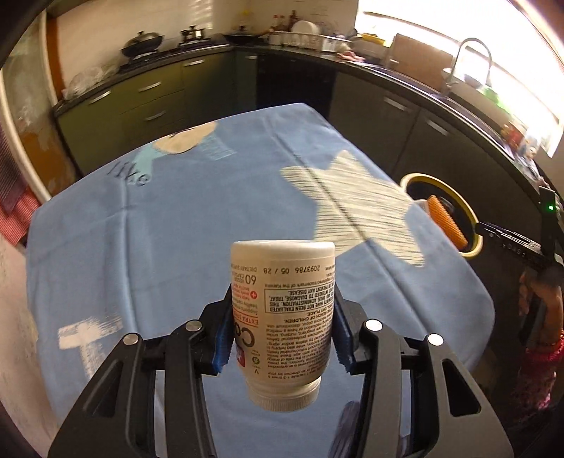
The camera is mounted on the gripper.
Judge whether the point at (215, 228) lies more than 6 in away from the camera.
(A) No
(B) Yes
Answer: (B)
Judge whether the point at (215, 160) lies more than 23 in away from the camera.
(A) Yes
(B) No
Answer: (B)
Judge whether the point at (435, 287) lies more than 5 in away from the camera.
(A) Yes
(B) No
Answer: (A)
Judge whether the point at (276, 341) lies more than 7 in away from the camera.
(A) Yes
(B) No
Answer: (B)
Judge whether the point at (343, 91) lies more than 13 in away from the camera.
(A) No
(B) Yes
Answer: (B)
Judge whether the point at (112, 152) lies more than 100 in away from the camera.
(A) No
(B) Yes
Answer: (A)
